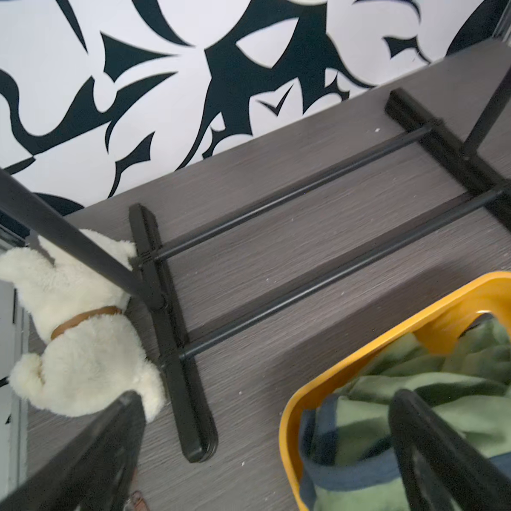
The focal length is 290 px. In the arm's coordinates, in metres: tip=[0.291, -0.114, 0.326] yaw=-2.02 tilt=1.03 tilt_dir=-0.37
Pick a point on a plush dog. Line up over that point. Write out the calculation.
Plush dog: pixel (84, 337)
Going straight down, the gripper lands at: (292, 427)
Gap right in the image: about -0.247 m
Gap up in the image: about 0.089 m
Image right, in the arm's axes = (cos(yaw), sin(yaw)) = (cos(-2.02), sin(-2.02)) = (-0.434, -0.901)
Image up, in the arm's axes = (-sin(yaw), cos(yaw)) = (0.901, -0.434)
Move = gap right * image right + gap up * image up = -0.247 * (-0.434, -0.901) + 0.089 * (0.901, -0.434) = (0.187, 0.184) m
New position = tip + move = (0.291, -0.114) + (0.187, 0.184) = (0.478, 0.070) m
Distance to move = sqrt(0.187^2 + 0.184^2) = 0.262 m
Already lined up (within 0.02 m)? 0.262 >= 0.02, so no
